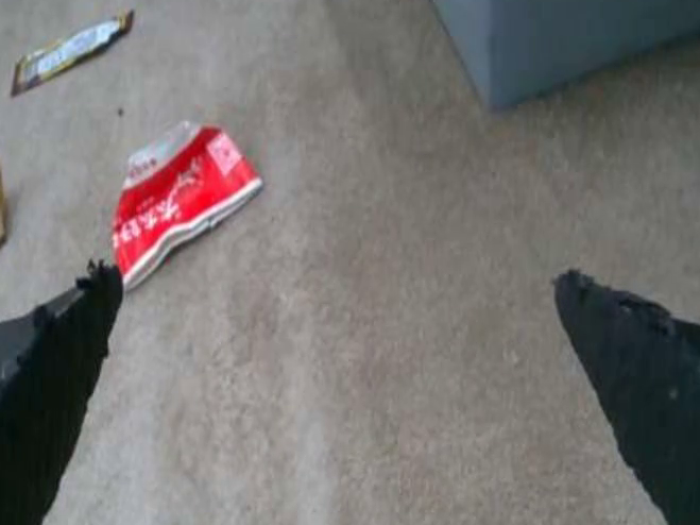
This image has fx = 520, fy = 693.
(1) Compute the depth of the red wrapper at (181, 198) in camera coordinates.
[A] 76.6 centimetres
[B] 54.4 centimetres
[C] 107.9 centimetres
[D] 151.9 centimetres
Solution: B
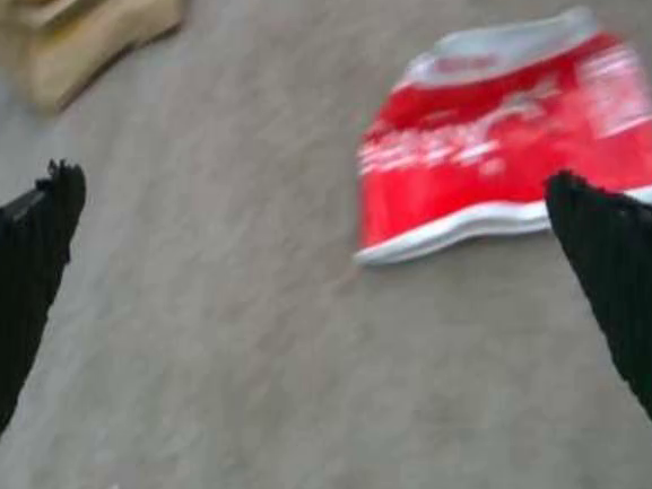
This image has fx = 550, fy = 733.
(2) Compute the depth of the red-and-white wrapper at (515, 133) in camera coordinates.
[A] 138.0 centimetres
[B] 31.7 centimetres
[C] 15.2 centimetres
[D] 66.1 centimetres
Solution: B
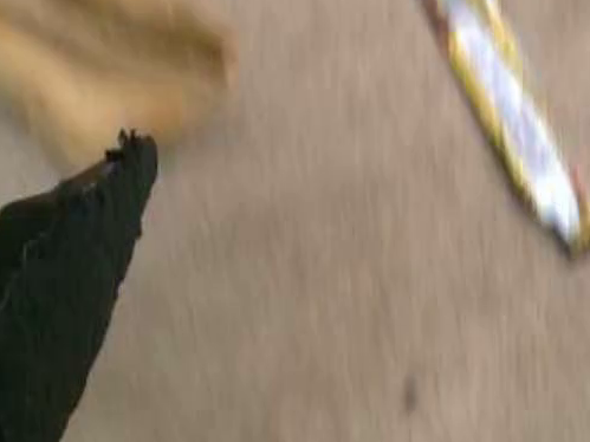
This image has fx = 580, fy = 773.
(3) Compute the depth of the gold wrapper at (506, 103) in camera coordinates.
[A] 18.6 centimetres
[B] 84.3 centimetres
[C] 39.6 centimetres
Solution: C
